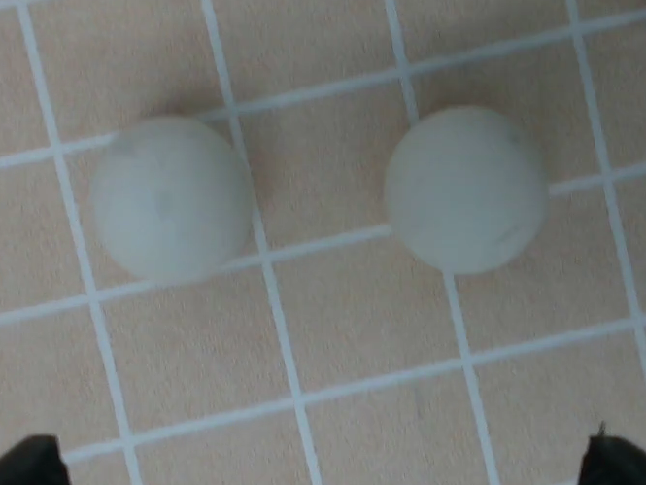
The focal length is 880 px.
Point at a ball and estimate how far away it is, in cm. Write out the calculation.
Position in the image: (463, 180)
Edge pixels: (408, 132), (523, 248)
Size in the image = √((523 − 408)² + (248 − 132)²) = 163 px
True size ≈ 3.7 cm
Distance = focal length × true size ÷ size in the image = 880 × 3.7 ÷ 163 = 20.0 cm
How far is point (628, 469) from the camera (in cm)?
10.4
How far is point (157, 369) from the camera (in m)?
0.230
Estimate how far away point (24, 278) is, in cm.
22.8
